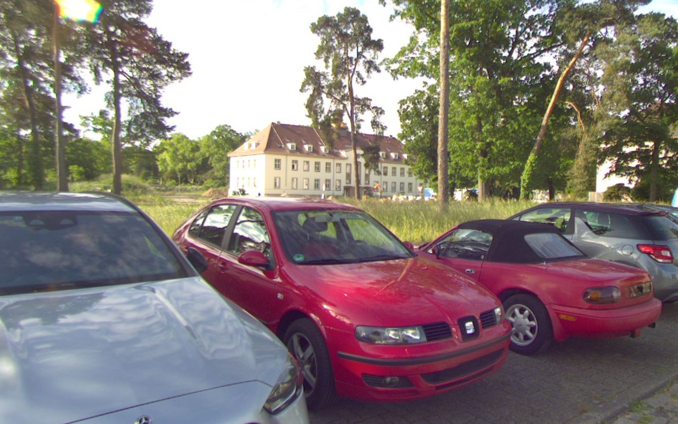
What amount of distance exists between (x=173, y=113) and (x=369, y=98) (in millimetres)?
21291

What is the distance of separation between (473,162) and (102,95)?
1242 inches

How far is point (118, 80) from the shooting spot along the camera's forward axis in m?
41.0

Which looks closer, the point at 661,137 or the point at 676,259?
the point at 676,259

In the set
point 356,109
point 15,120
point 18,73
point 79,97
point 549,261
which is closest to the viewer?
point 549,261

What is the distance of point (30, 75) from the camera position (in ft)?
159

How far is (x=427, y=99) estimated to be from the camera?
7321 centimetres

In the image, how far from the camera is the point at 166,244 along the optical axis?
3599mm

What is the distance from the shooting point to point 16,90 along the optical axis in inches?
1846

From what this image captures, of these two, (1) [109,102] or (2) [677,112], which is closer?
(1) [109,102]

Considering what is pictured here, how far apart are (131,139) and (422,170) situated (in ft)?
141

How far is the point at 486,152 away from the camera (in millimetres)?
47111

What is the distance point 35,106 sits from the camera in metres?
48.4

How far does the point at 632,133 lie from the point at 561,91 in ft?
32.3

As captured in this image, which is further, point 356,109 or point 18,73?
point 356,109

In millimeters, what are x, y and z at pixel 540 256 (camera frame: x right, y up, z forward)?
(2328, -499, 5737)

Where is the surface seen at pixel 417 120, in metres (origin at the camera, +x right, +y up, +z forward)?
(11.27, 12.46, 71.50)

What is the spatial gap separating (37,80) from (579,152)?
42.7 metres

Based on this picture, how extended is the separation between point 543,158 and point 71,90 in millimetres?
41175

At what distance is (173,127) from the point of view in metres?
45.5

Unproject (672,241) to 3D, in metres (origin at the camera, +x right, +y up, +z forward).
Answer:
(4.41, -0.38, 6.46)

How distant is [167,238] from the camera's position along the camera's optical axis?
11.5ft

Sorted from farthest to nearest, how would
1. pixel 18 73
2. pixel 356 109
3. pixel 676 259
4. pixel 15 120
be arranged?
pixel 356 109 → pixel 15 120 → pixel 18 73 → pixel 676 259
